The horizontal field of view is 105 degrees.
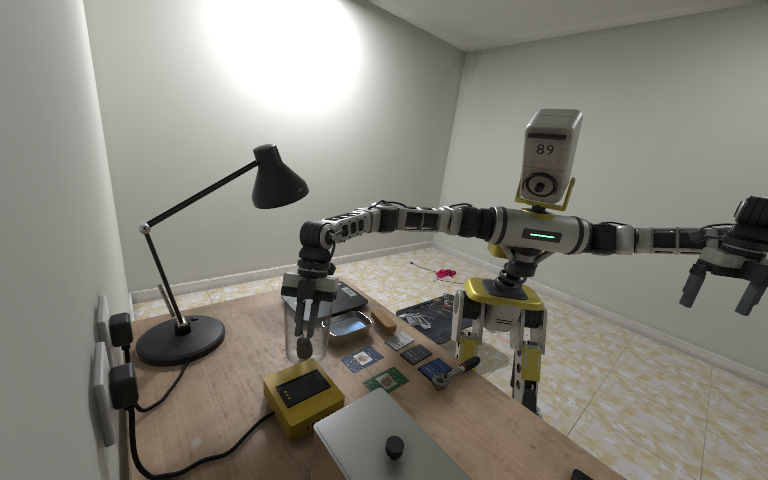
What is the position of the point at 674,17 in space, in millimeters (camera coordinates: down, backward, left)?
(-1762, -2354, -2301)

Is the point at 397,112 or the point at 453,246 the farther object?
the point at 453,246

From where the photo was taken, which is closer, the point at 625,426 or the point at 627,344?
the point at 625,426

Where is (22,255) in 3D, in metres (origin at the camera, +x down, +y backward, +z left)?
(0.009, -0.173, 0.211)

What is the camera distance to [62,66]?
1.495 feet

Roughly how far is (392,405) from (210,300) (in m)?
2.460

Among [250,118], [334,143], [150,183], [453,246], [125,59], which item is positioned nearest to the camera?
[125,59]

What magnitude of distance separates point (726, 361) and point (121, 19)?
4.867 meters

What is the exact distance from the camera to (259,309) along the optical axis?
83.6 cm

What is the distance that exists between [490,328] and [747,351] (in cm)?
262.6

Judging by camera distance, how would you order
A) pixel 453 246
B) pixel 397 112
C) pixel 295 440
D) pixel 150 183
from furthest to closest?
pixel 453 246
pixel 397 112
pixel 150 183
pixel 295 440

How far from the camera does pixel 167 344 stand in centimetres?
63.6

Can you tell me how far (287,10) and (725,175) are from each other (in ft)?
11.763

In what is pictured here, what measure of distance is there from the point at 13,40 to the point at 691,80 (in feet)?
11.734

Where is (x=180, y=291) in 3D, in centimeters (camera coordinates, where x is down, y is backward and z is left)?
(42.1, -243.1, 166.4)

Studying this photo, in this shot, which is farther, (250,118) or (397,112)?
(397,112)

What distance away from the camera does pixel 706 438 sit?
1692 mm

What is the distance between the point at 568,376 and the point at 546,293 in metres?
1.401

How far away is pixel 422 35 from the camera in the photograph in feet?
10.590

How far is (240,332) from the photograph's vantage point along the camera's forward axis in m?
0.732

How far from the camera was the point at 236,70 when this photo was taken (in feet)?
7.324

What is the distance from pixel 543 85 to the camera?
3.113 meters

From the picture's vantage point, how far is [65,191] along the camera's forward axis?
0.334m
